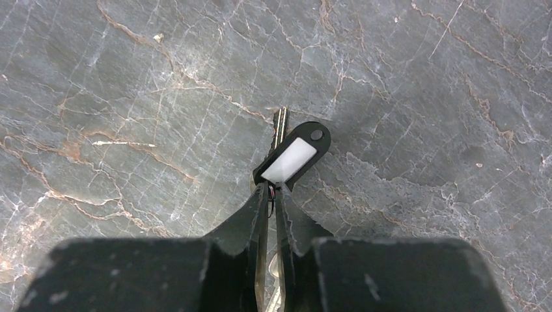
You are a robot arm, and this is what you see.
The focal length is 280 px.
<question>What's the range from the camera to the spot at (229, 108)? In m, please. Round it.</question>
<answer>0.15 meters</answer>
<question>How far off is the spot at (359, 41) from whoever took this picture? In m, please. Round it.</question>
<answer>0.15 meters</answer>
<question>The spot at (299, 103): less than 0.3 meters from camera? Write 1 for yes and 0 for no.</question>
<answer>1</answer>
<question>Depth reading at the spot at (149, 26)? In m, please. Round it.</question>
<answer>0.14 meters</answer>
<question>How much distance separates the camera from the spot at (258, 86)? In m, please. Round it.</question>
<answer>0.15 meters</answer>
<question>Checking: how far is the spot at (297, 201) from my camera right now? In m, please. Round it.</question>
<answer>0.16 meters</answer>
